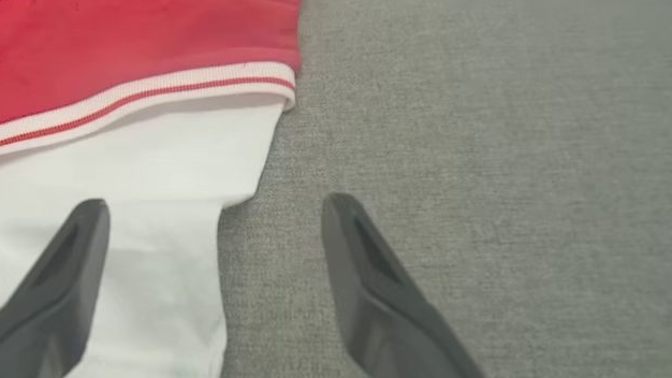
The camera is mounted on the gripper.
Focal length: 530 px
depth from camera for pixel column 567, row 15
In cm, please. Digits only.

22.5

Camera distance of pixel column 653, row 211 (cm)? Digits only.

17.4

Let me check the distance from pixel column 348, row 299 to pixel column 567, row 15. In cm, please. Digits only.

18.1

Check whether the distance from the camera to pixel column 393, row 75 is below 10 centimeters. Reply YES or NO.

NO

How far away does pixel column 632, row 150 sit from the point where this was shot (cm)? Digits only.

18.6

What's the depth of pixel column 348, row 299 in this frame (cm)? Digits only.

9.2

